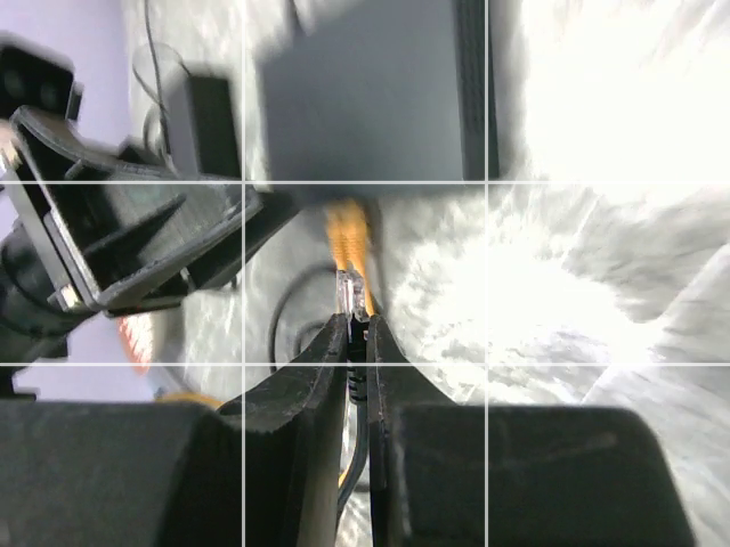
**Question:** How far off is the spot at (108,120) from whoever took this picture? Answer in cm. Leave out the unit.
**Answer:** 62.2

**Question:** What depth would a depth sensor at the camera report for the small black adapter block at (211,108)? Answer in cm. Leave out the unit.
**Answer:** 36.1

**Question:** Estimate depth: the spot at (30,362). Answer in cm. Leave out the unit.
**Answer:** 25.5

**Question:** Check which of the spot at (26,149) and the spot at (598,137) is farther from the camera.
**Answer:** spot at (26,149)

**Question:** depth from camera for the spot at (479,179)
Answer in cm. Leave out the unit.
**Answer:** 18.3

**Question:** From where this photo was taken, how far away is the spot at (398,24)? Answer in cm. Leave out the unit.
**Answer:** 19.0

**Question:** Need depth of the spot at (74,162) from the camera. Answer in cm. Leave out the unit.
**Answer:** 20.1

